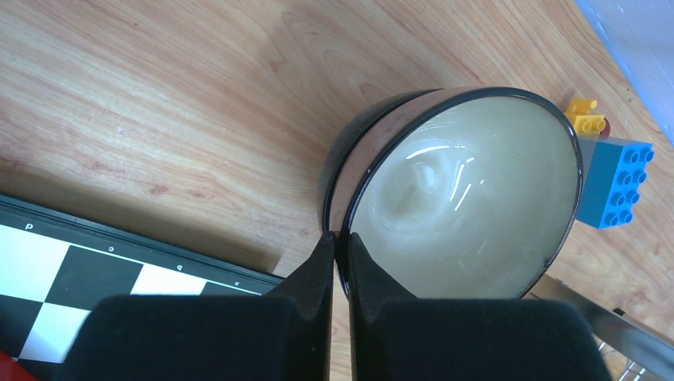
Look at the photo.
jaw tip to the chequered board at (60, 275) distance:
14.9 cm.
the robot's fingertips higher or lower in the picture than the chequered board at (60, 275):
Higher.
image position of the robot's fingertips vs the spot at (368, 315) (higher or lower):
Higher.
